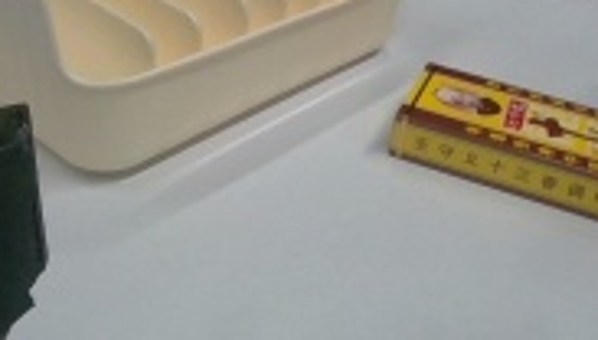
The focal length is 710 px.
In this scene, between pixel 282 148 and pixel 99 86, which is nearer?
pixel 99 86

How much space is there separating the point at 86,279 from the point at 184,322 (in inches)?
1.58

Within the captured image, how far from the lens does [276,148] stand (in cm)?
33.3

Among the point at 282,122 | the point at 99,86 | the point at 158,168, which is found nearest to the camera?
the point at 99,86

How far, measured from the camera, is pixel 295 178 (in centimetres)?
31.6

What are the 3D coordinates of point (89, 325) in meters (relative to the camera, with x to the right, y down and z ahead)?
(-0.069, 0.051, 0.242)

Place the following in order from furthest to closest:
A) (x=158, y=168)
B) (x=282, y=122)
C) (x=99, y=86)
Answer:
(x=282, y=122) > (x=158, y=168) > (x=99, y=86)

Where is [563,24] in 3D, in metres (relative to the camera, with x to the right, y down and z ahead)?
(0.186, -0.102, 0.487)

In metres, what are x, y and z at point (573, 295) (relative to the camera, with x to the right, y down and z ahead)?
(0.105, 0.048, 0.273)

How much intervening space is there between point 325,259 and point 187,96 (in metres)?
0.090

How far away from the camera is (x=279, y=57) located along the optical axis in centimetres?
33.5

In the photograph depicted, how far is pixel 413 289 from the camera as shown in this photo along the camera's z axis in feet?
0.879

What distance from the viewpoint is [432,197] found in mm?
314

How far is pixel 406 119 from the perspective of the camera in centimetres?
32.4

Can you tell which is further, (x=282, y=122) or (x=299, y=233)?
(x=282, y=122)

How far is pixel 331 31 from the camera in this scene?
358 mm

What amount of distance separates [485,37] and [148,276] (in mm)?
289

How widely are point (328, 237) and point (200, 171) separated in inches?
2.61

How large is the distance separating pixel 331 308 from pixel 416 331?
0.031 m

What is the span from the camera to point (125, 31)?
29.2 centimetres

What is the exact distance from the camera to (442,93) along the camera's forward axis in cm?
34.0

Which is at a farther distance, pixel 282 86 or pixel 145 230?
pixel 282 86

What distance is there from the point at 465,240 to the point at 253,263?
0.088 meters
